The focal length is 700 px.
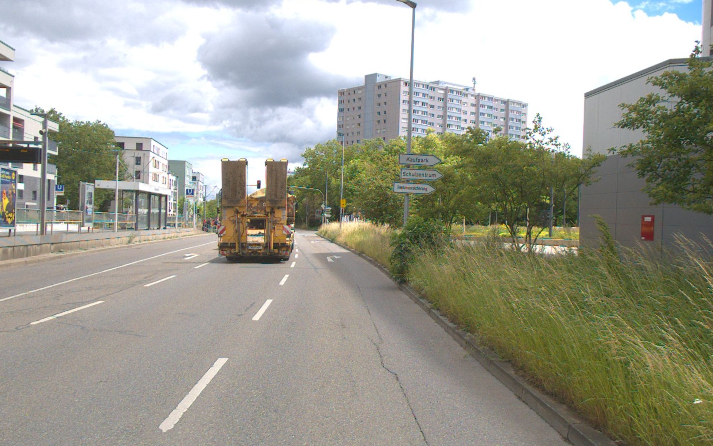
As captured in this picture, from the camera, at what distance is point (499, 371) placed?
7.30m

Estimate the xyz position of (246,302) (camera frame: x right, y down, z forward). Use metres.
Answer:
(-2.11, 1.45, 13.41)

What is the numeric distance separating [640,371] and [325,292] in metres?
11.2

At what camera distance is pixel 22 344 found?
854cm

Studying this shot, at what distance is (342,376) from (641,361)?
3338mm

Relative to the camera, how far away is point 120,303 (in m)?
12.9

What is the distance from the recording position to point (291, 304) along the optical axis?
13.3m

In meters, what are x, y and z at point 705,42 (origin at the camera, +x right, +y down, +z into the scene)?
(5.01, -2.47, 10.17)

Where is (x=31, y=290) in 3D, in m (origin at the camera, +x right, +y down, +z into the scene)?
(-6.93, 1.37, 14.80)

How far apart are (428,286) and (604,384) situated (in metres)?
7.29

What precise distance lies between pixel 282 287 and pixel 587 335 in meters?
11.9

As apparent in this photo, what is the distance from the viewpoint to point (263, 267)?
22980 millimetres

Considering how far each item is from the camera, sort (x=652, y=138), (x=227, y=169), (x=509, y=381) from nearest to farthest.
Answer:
1. (x=509, y=381)
2. (x=652, y=138)
3. (x=227, y=169)

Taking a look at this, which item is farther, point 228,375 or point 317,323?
point 317,323

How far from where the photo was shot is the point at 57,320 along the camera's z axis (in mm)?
10583

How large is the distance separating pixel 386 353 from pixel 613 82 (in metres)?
18.6

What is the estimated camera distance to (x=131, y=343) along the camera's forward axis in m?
8.84

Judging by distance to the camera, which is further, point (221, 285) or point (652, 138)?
point (221, 285)

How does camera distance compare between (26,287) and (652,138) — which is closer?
(652,138)

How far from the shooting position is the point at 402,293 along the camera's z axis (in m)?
15.3

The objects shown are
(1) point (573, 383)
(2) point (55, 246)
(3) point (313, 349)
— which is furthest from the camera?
(2) point (55, 246)

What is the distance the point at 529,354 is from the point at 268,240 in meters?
18.1

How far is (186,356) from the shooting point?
8016 millimetres
